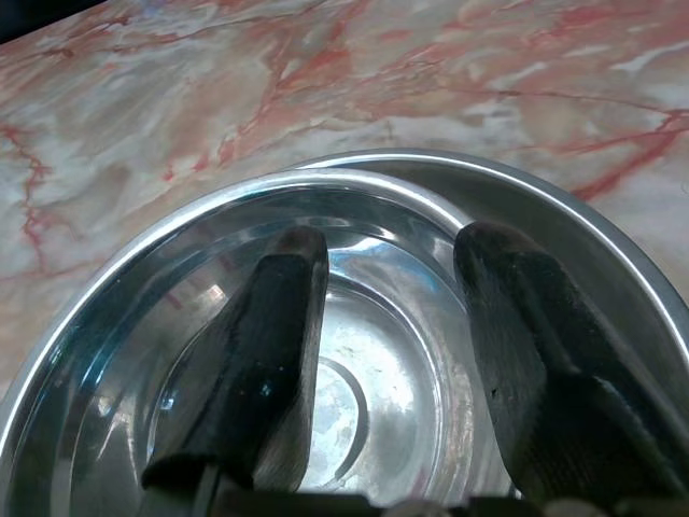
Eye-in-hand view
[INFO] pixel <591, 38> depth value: 266 mm
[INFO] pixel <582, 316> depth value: 62 mm
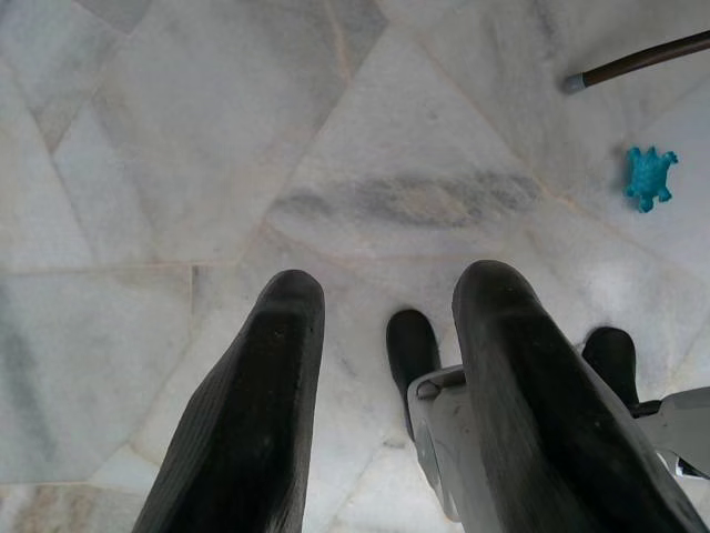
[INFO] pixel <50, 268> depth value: 683 mm
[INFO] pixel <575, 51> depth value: 663 mm
